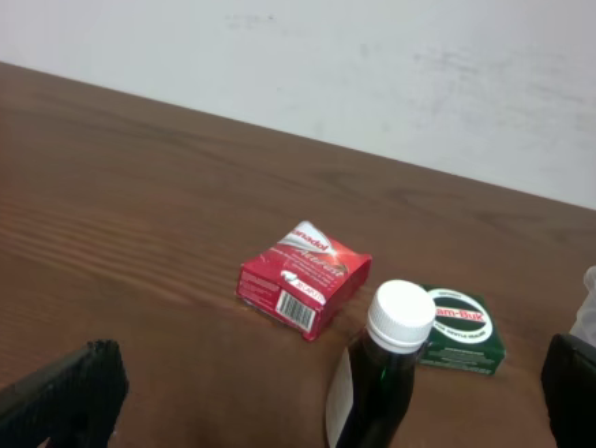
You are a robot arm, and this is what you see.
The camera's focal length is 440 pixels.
Which is farther from the spot the photo was taken from, the white cap at (404,306) or the red box at (300,279)?
The red box.
Which is farther from the spot the photo was taken from, the green packet at (464,343) or the bottle at (373,380)?
The green packet.
Planning a pinch grasp: is the red box at (300,279) narrower than the 0.09 m finger gap? Reply YES or NO.
YES.
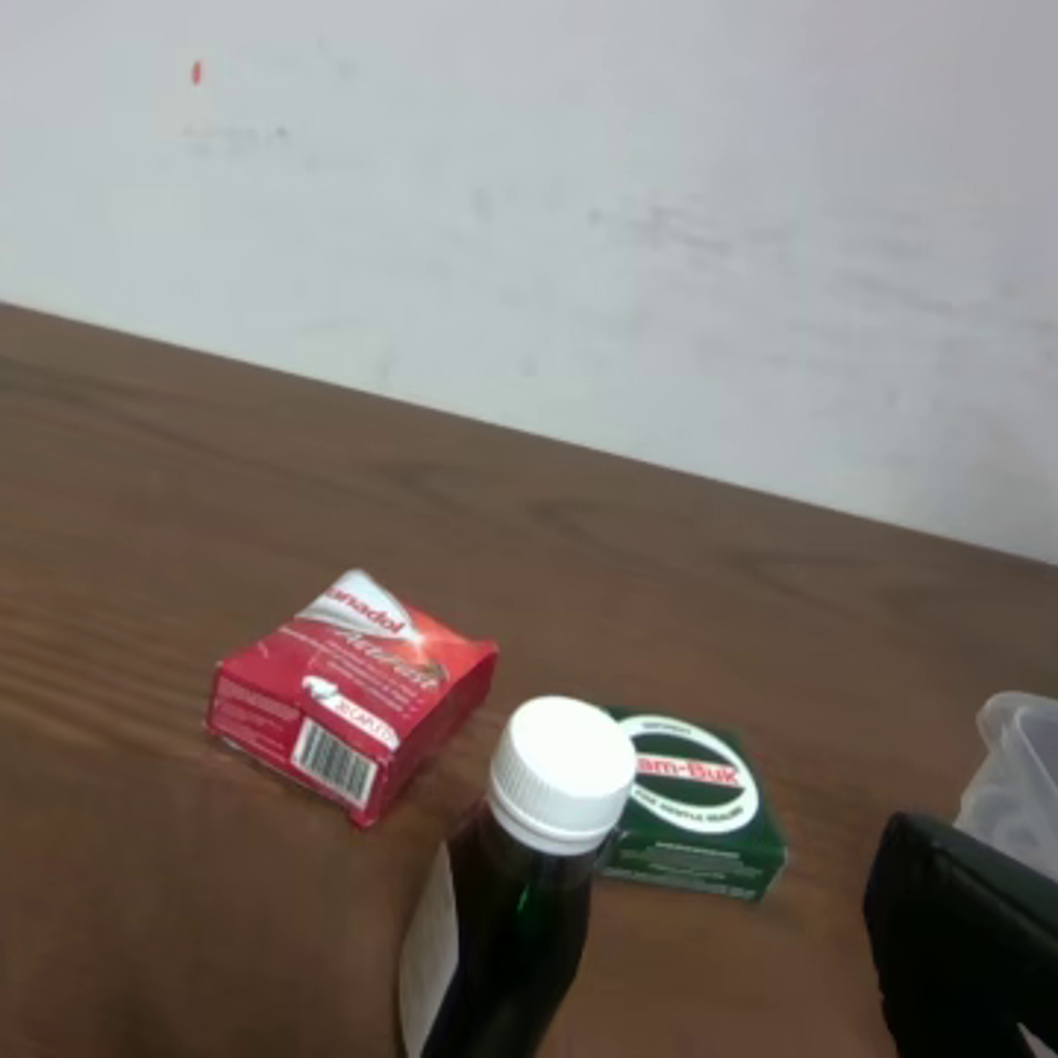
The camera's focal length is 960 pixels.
Which is farther from the spot the photo was taken from, the white cap at (568,753) or the red box at (345,695)?
The red box.
